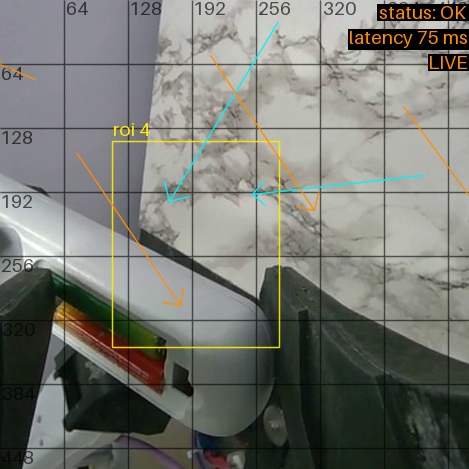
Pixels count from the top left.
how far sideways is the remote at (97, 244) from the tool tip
Left by 1.8 cm.
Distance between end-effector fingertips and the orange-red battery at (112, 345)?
2.2 cm.
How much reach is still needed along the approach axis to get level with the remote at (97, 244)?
0.8 cm.
